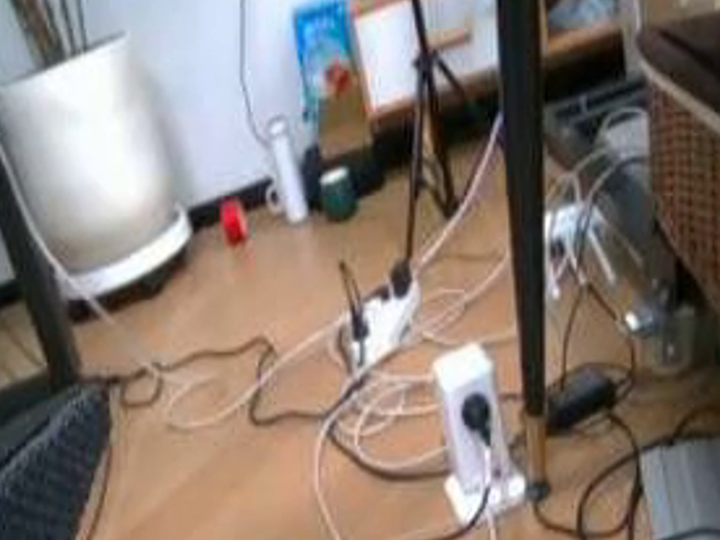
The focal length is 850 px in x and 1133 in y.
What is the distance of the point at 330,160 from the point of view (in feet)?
7.71

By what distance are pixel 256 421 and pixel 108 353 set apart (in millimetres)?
688

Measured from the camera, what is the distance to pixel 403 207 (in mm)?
2212

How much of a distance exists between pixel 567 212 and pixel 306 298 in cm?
59.1

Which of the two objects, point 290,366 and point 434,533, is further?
point 290,366

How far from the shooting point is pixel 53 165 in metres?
2.16

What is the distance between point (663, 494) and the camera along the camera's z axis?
0.95 metres

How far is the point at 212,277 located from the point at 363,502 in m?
1.14

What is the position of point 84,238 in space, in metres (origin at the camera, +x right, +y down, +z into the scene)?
(-0.702, -0.056, 2.210)

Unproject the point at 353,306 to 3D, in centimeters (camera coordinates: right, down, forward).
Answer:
(-0.8, 5.6, 165.0)

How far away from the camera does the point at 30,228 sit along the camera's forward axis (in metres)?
1.43

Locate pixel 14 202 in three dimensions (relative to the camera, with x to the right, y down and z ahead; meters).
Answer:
(-0.593, -0.084, 1.488)

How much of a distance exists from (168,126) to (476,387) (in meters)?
1.73

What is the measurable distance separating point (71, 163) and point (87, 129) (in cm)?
7.5

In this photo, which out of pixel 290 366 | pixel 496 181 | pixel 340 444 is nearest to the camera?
pixel 340 444

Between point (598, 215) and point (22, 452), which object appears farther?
point (598, 215)

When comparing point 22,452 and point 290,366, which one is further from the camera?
point 290,366

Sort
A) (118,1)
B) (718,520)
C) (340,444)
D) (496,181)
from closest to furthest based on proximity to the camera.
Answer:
(718,520), (340,444), (496,181), (118,1)

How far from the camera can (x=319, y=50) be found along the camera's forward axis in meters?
2.39

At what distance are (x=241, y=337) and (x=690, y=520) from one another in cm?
114.6

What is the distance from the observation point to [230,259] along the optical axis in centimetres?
231.9

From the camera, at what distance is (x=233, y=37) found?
254.7cm

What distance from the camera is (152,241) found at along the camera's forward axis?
228.3 cm
